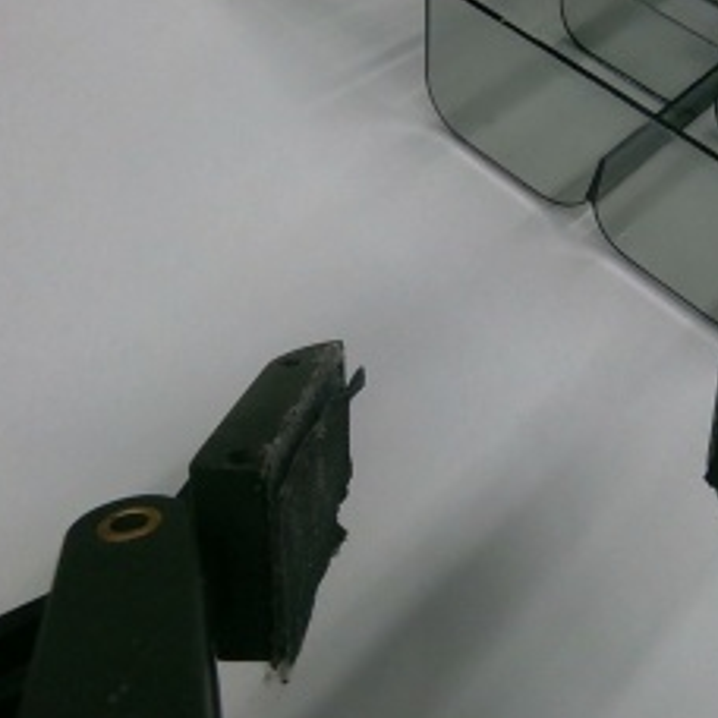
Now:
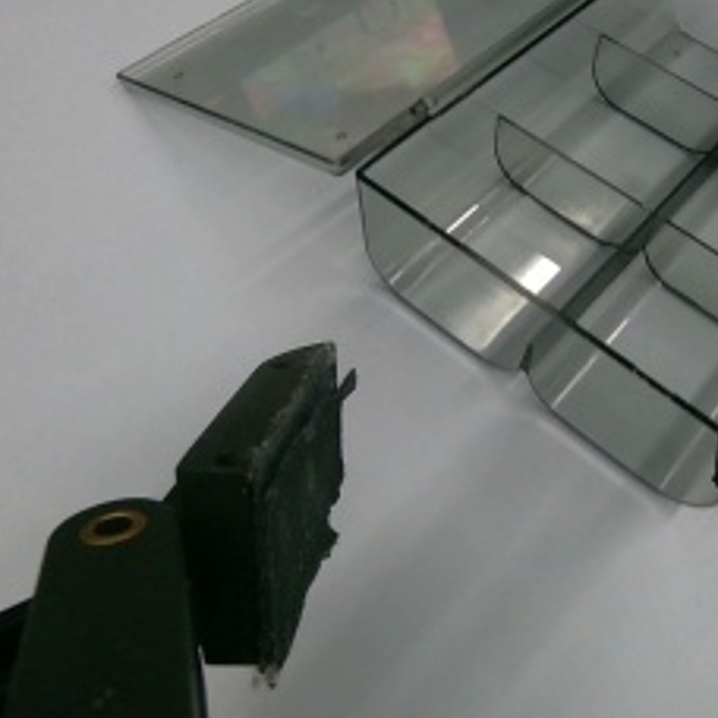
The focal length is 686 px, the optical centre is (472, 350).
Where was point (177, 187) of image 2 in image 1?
[231, 25]
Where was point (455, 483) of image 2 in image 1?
[511, 313]
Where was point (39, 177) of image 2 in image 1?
[89, 8]
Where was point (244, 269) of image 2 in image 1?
[296, 102]
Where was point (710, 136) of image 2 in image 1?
out of view
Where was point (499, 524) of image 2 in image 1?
[557, 355]
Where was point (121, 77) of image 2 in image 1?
out of view
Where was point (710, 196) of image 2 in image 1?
out of view
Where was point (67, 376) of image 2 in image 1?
[110, 187]
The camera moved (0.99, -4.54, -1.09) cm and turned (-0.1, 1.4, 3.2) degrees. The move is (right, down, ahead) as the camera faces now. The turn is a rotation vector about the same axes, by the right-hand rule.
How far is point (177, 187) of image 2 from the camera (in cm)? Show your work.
Same point in image 1: (231, 25)
Lens distortion: small
With the camera's turn undone = (231, 25) rotated by (0.1, -1.4, -3.2) degrees = (194, 35)
Shift in y = 35 - 187 = -152 px
Pixels from centre = 35 - 350 = -315 px
Depth = (focal length × move down - pixels from centre × move ahead) / shift = (686 × (-4.54) - (-315) × (-1.09)) / (-152) = (-3114.44 - 343.35) / (-152) = -3457.79 / (-152) = 22.7 cm
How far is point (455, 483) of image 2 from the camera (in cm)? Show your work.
Same point in image 1: (511, 313)
Lens distortion: small
With the camera's turn undone = (511, 313) rotated by (0.1, -1.4, -3.2) degrees = (492, 310)
Shift in y = 310 - 483 = -173 px
Pixels from centre = 310 - 350 = -40 px
Depth = (focal length × move down - pixels from centre × move ahead) / shift = (686 × (-4.54) - (-40) × (-1.09)) / (-173) = (-3114.44 - 43.6) / (-173) = -3158.04 / (-173) = 18.3 cm
